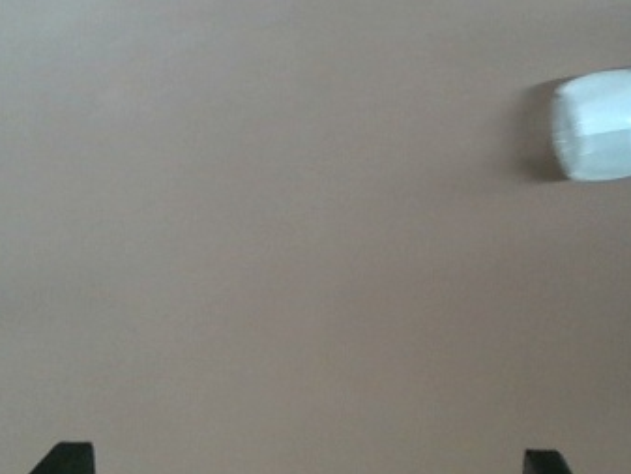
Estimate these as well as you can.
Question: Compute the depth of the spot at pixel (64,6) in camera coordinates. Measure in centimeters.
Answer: 52.2

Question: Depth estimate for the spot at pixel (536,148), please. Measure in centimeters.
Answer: 54.1

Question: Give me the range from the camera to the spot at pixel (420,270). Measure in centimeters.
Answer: 57.4

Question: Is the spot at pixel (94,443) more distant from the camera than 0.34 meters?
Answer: yes

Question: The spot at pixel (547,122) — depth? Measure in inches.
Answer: 21.0

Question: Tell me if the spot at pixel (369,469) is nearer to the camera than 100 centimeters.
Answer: yes

